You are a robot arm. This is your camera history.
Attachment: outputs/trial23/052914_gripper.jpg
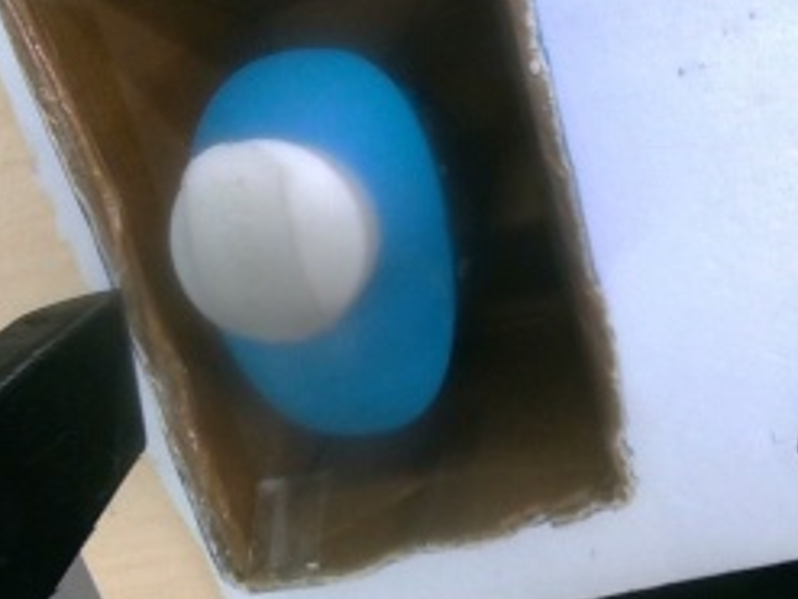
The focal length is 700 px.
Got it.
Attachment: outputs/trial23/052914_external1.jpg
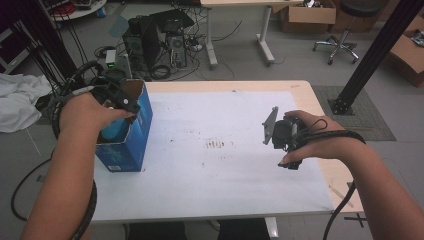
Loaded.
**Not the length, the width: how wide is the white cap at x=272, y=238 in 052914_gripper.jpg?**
0.032 m

